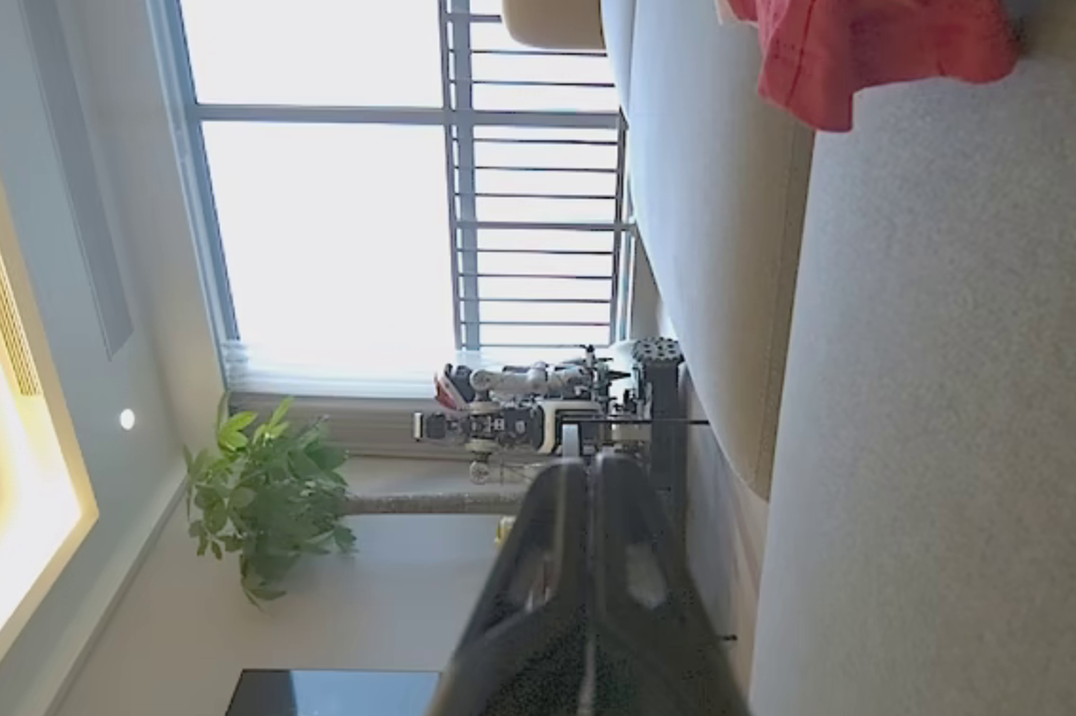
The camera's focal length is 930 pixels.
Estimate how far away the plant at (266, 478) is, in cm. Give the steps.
True span ≈ 76.7 cm
Endpoints: (260, 414), (277, 595)
Span in the image = √((277 − 260)² + (595 − 414)²) = 182 px
Distance from the camera = focal length × true span / span in the image = 930 × 76.7 / 182 = 391.9 cm
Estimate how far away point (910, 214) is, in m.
0.290
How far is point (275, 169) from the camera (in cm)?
430.7
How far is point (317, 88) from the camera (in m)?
4.112
